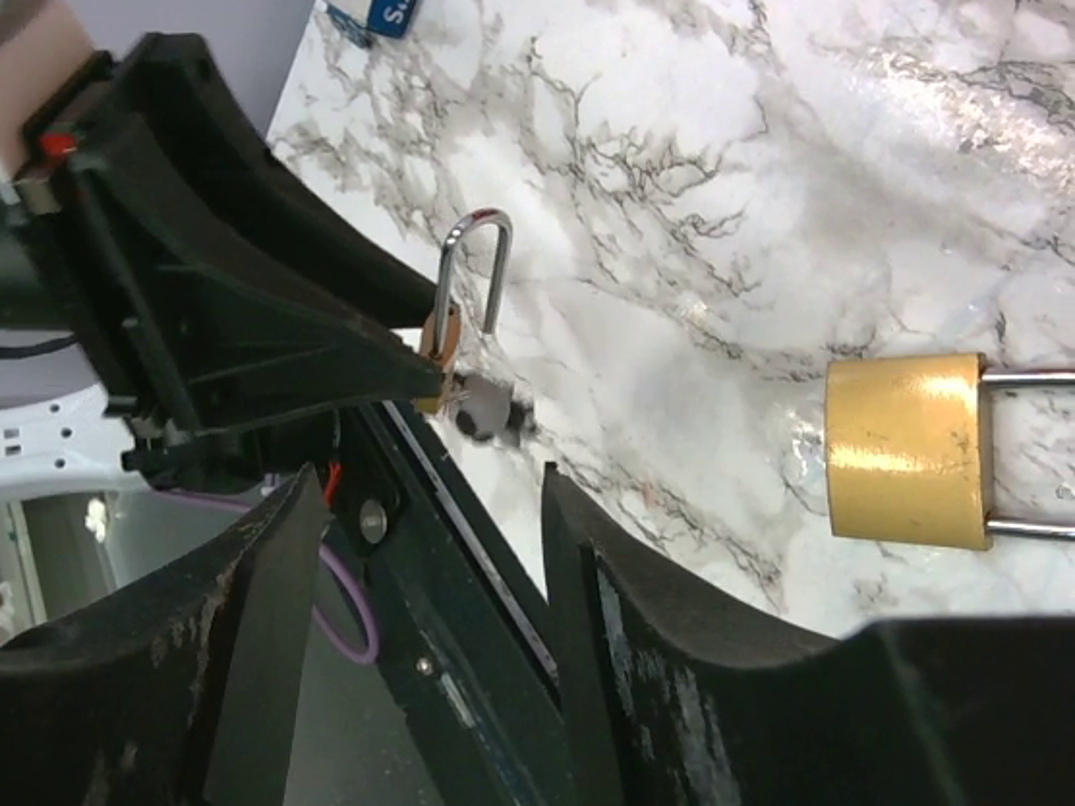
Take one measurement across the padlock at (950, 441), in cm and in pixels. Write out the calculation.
True size ~ 6.4 cm
Endpoints: (950, 356), (950, 546)
Size in the image = 546 - 356 = 190 px
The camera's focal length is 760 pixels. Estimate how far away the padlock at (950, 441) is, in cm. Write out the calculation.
Distance = focal length * true size / size in the image = 760 * 6.4 / 190 = 25.6 cm
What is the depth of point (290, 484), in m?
0.14
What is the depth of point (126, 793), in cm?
6.2
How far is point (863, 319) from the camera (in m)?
0.29
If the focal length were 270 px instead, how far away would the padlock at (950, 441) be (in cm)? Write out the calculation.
Distance = focal length * true size / size in the image = 270 * 6.4 / 190 = 9.1 cm
